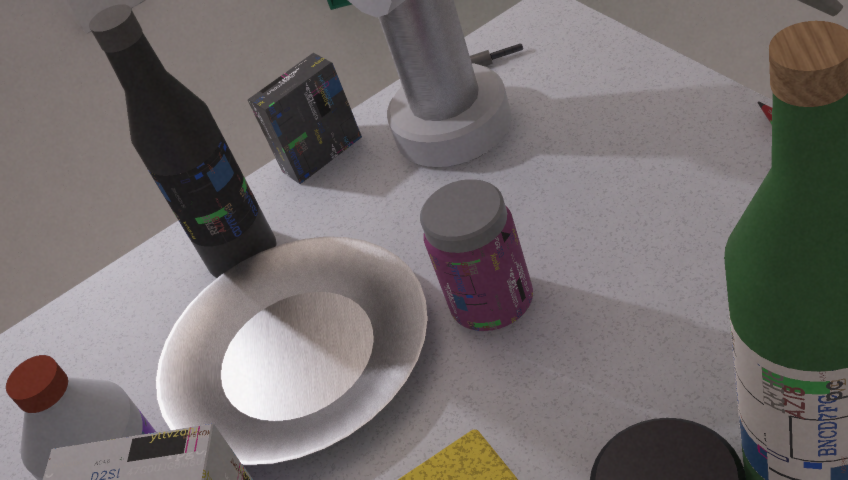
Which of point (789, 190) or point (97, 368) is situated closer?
point (789, 190)

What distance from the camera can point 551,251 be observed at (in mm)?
768

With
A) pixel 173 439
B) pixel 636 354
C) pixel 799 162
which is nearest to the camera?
pixel 799 162

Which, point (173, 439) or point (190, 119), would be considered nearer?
point (173, 439)

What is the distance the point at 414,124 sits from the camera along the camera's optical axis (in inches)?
33.71

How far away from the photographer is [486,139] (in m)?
0.850

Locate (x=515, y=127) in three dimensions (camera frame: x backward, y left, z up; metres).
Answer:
(-0.875, -0.076, 0.093)

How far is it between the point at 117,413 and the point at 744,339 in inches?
13.68

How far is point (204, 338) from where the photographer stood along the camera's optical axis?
78.4cm

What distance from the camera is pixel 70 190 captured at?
85.69 inches

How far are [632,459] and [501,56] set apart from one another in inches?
17.79

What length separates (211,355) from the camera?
0.775 m

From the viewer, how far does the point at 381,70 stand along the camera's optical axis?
85.91 inches

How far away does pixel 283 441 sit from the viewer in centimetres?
69.6

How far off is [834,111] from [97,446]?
0.377m

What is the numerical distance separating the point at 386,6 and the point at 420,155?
14.6 centimetres

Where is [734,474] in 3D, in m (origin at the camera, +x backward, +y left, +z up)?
(-0.571, -0.168, -0.127)
